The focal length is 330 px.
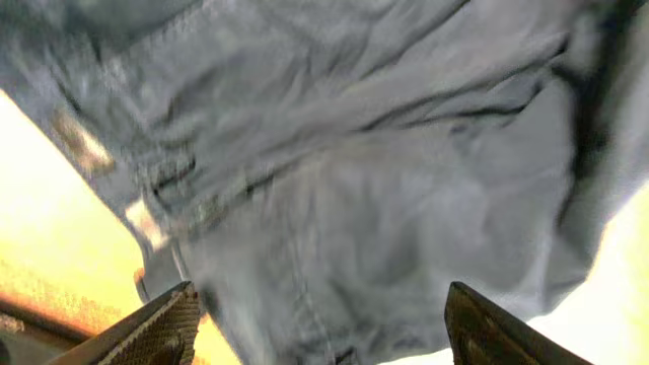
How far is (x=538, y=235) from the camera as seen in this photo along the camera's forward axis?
11.44 inches

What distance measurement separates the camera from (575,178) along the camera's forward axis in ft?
0.971

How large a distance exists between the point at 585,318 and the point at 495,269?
12.4 cm

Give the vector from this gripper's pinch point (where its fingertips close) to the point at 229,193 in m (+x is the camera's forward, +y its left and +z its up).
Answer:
(0.127, 0.063, 0.027)

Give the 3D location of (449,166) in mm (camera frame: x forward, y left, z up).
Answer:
(262, -100, 13)

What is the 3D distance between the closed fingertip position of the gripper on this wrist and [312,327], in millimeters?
172

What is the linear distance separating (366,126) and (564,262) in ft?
0.750

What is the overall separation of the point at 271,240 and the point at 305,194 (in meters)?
0.041

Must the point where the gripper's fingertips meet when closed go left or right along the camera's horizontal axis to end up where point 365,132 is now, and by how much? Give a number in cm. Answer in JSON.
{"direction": "right", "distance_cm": 3.1}

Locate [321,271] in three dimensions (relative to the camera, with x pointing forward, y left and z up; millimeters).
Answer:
(245, 2, -66)

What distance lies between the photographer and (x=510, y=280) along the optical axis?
0.932ft

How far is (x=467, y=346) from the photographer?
83mm

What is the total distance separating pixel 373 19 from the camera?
23.2 centimetres

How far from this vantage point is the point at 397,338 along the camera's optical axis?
267 millimetres

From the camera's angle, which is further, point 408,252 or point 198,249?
point 408,252

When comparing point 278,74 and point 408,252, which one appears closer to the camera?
point 278,74

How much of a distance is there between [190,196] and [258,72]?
93mm

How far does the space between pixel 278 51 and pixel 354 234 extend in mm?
141

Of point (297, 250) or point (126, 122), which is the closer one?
point (126, 122)

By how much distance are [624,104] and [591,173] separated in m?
0.062

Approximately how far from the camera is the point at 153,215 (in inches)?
8.31

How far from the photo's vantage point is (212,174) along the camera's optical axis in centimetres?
21.8

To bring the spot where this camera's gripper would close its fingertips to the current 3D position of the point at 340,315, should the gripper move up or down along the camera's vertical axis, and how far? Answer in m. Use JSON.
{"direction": "down", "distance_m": 0.069}

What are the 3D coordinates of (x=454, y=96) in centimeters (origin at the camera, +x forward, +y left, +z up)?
(25.4, -10.1, 6.7)

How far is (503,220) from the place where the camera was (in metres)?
0.283
